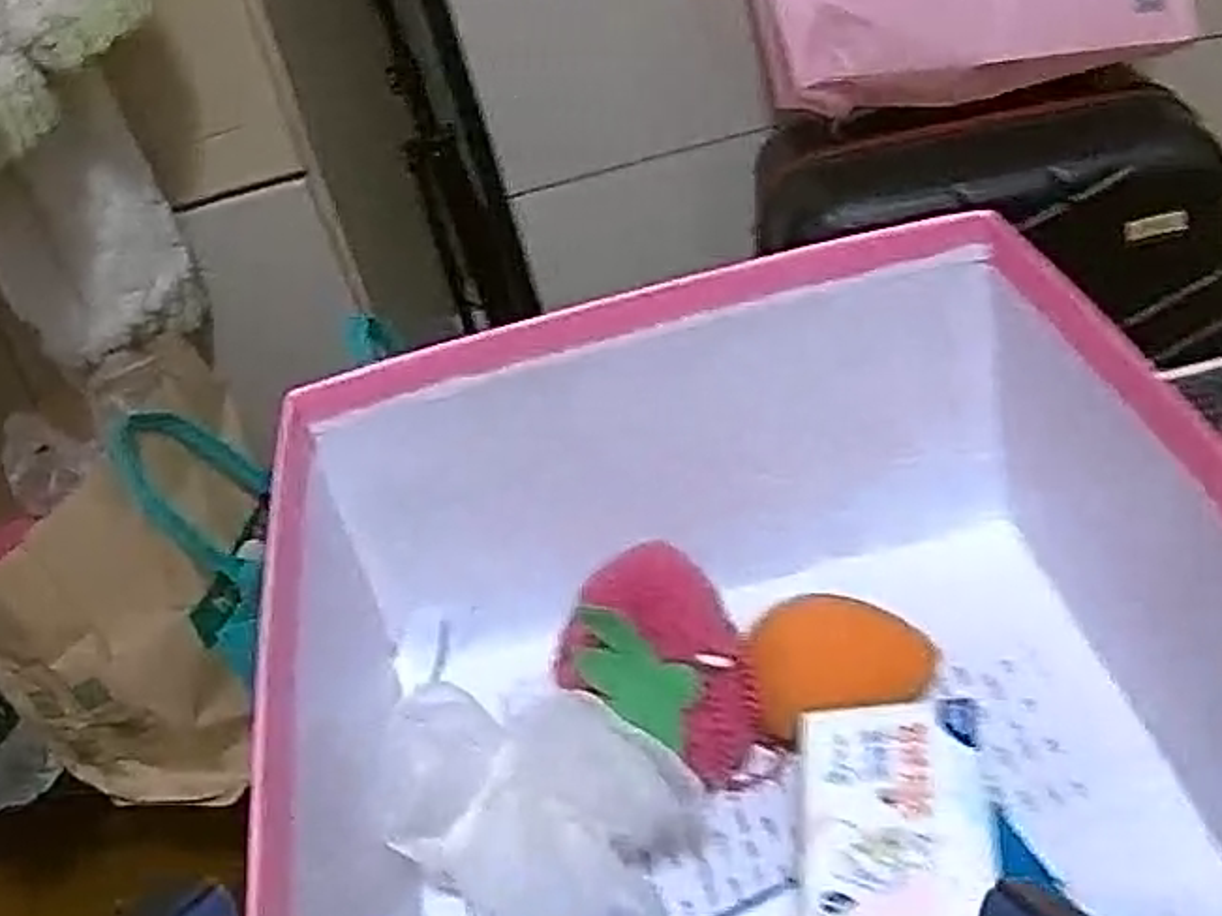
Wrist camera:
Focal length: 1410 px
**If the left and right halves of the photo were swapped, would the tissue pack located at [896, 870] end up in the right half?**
No

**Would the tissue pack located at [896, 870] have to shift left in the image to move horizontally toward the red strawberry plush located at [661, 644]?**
Yes

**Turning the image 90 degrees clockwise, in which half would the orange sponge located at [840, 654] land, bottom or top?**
Bottom

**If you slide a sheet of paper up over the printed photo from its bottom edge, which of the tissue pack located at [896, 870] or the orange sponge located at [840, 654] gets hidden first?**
The tissue pack

